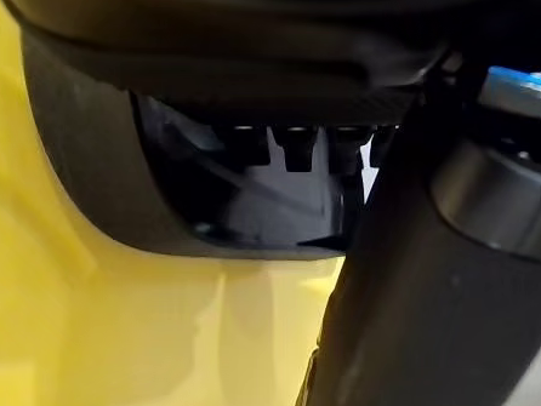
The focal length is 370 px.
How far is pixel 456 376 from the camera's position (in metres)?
0.060

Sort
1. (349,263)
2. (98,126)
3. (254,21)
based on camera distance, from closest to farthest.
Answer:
(254,21) → (349,263) → (98,126)

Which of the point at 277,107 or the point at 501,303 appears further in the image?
the point at 277,107

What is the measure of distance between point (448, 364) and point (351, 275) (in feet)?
0.072

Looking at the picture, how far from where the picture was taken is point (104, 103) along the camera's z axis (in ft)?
0.329

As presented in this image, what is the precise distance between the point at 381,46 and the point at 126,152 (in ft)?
0.262

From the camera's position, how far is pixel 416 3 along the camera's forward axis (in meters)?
0.041

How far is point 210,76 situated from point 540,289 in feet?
0.193

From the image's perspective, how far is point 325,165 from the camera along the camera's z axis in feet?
0.447

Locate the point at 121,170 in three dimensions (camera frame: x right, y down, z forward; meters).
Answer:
(-0.041, -0.009, 0.111)

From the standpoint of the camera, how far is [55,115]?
112 millimetres

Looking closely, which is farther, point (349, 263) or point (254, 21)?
point (349, 263)

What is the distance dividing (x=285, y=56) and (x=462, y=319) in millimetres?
48

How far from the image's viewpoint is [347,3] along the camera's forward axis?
1.68 inches

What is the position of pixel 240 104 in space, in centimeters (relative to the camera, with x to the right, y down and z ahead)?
(-0.6, -2.0, 7.7)

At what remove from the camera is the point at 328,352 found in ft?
0.248

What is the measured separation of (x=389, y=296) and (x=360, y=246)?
0.036 feet

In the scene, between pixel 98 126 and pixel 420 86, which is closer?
pixel 420 86

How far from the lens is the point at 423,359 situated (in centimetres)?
6.0

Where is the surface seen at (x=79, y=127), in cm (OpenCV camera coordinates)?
(-5.1, -2.1, 11.0)

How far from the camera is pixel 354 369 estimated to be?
6.8 cm

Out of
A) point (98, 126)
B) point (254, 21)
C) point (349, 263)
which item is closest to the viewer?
point (254, 21)

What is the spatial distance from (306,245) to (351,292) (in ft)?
0.247
